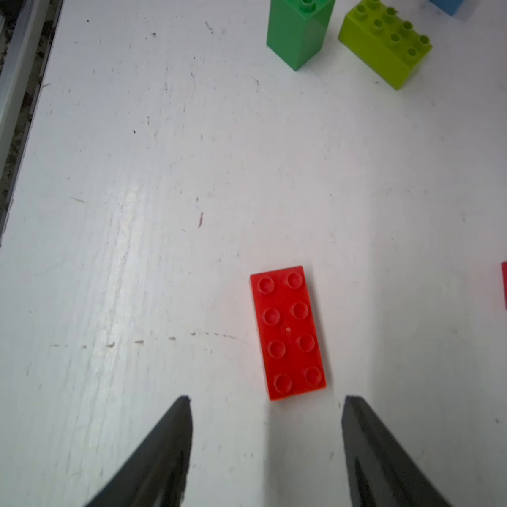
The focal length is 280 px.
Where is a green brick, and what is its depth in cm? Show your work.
Pixel: (299, 18)
Edges: (267, 30), (324, 35)
Span in pixels = √((324 − 267)² + (35 − 30)²) = 57 px
Physical span ≈ 4.2 cm
Depth = focal length × physical span ÷ span in pixels = 280 × 4.2 ÷ 57 = 20.6 cm
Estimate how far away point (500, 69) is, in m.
0.245
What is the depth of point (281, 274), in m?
0.165
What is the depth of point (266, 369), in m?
0.154
